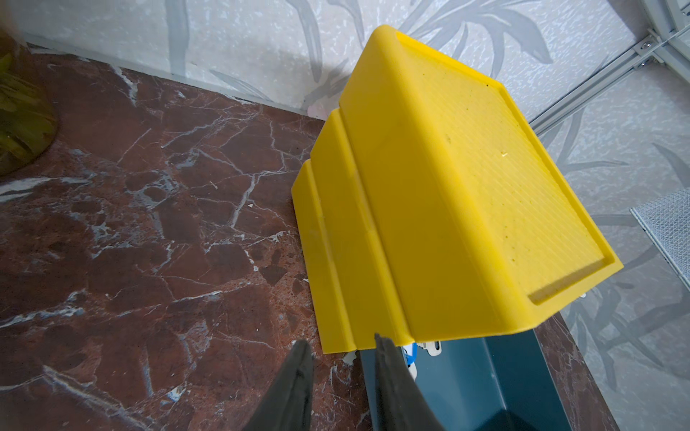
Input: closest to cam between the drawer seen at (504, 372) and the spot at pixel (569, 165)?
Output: The drawer seen at (504, 372).
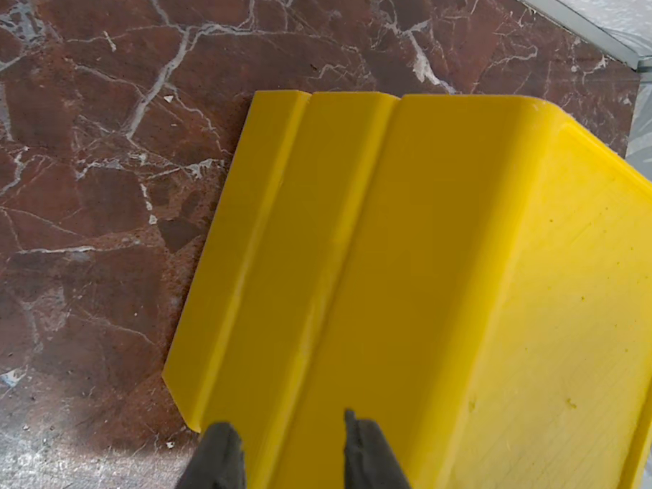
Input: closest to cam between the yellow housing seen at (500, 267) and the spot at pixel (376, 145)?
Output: The yellow housing seen at (500, 267).
